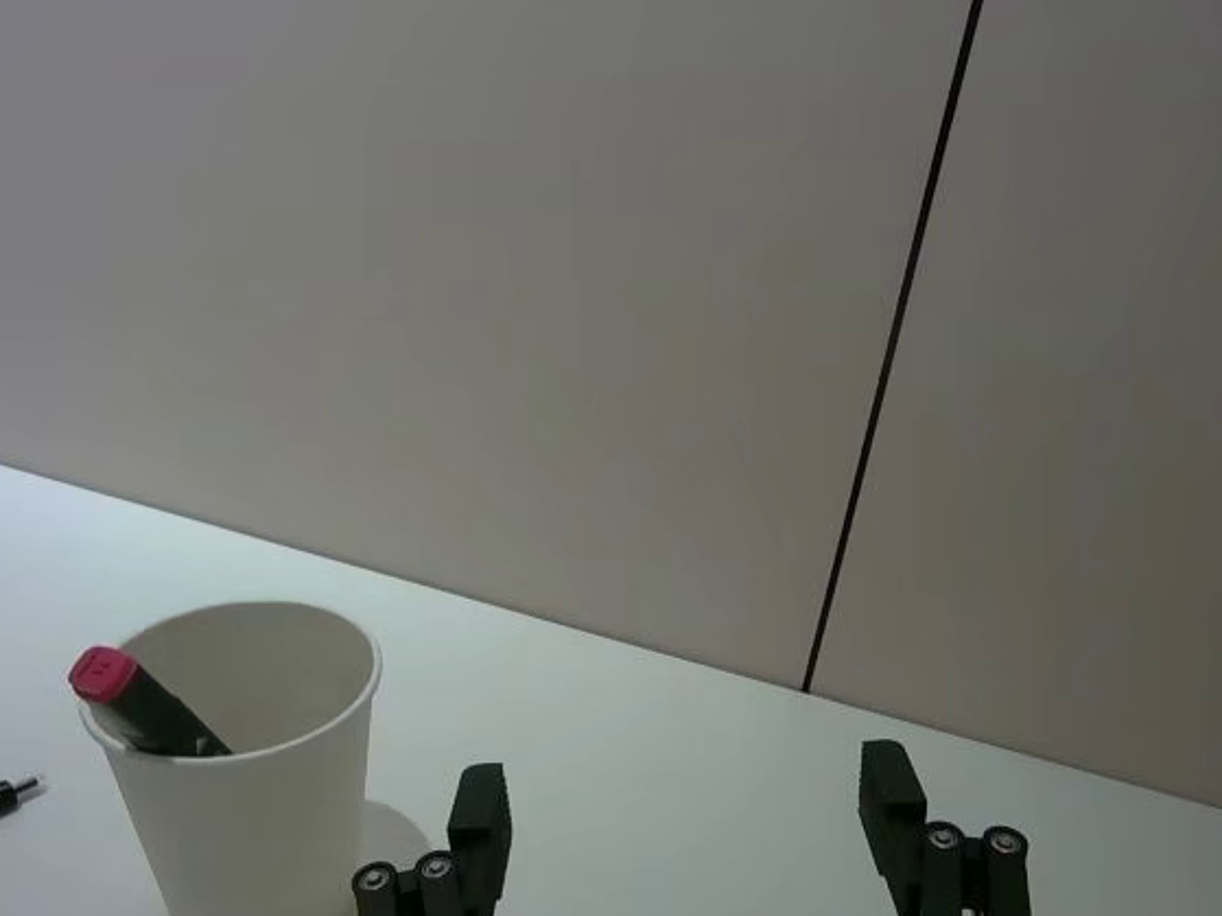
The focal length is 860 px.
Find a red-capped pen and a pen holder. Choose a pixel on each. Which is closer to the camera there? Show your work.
Red-capped pen: at (134, 696), depth ~ 28.0 cm
Pen holder: at (243, 809), depth ~ 31.6 cm
Comparison: 28.0 < 31.6
Closer: red-capped pen
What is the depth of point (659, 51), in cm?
44.8
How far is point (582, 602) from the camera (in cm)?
60.8
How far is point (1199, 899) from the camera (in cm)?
49.2
